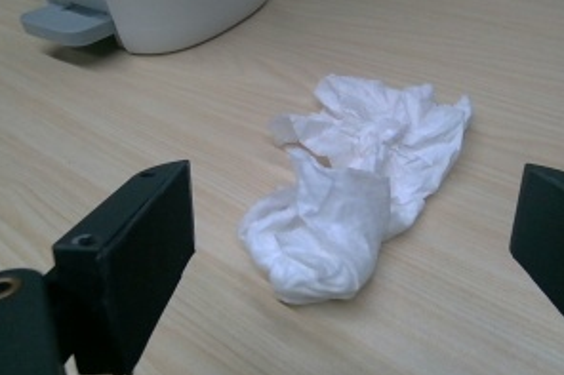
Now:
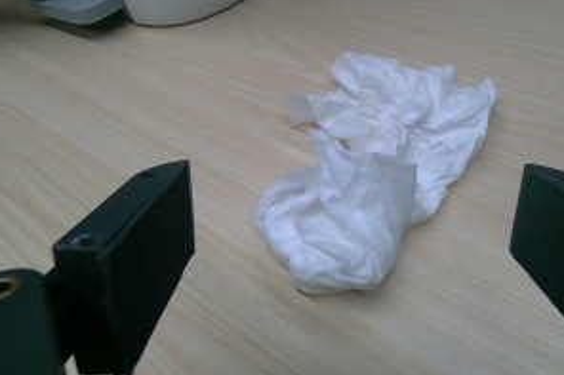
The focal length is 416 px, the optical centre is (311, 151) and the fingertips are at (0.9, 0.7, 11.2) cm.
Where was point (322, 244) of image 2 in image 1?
[301, 255]
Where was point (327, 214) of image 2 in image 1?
[305, 227]
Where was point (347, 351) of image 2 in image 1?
[327, 358]
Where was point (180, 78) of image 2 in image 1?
[170, 104]
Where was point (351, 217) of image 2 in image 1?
[329, 231]
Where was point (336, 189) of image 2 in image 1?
[313, 204]
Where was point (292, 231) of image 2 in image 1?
[273, 244]
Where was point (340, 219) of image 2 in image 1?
[317, 232]
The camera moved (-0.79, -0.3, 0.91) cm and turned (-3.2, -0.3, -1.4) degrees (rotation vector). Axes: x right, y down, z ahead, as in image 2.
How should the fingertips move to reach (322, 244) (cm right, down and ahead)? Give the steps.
Same point in image 1: (301, 255)
Lens distortion: small
Without the rotation = (301, 255) rotated by (3.2, 0.3, 1.4) degrees = (301, 230)
Parallax in x = 301 - 322 = -21 px
Pixels from centre = 301 - 311 = -10 px
Depth = (focal length * move right - pixels from centre * move ahead) / parallax = (416 * (-0.79) - (-10) * 0.91) / (-21) = (-328.64 - (-9.1)) / (-21) = -319.54 / (-21) = 15.2 cm
Right of the camera = (x - centre x) * depth / focal length = (322 - 311) * 15.2 / 416 = 0.4 cm
Down from the camera = (y - centre y) * depth / focal length = (244 - 151) * 15.2 / 416 = 3.4 cm
From the fingertips = (right, down, depth) - fingertips = (0.4, 3.4, 15.2) - (0.9, 0.7, 11.2) = (-0.5, 2.7, 4.0) cm
Between the fingers? no
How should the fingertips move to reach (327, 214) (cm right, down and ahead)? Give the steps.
Same point in image 1: (305, 227)
Lens distortion: small
Without the rotation = (305, 227) rotated by (3.2, 0.3, 1.4) degrees = (306, 203)
Parallax in x = 306 - 327 = -21 px
Pixels from centre = 306 - 311 = -5 px
Depth = (focal length * move right - pixels from centre * move ahead) / parallax = (416 * (-0.79) - (-5) * 0.91) / (-21) = (-328.64 - (-4.55)) / (-21) = -324.09 / (-21) = 15.4 cm
Right of the camera = (x - centre x) * depth / focal length = (327 - 311) * 15.4 / 416 = 0.6 cm
Down from the camera = (y - centre y) * depth / focal length = (214 - 151) * 15.4 / 416 = 2.3 cm
From the fingertips = (right, down, depth) - fingertips = (0.6, 2.3, 15.4) - (0.9, 0.7, 11.2) = (-0.3, 1.6, 4.2) cm
Between the fingers? no
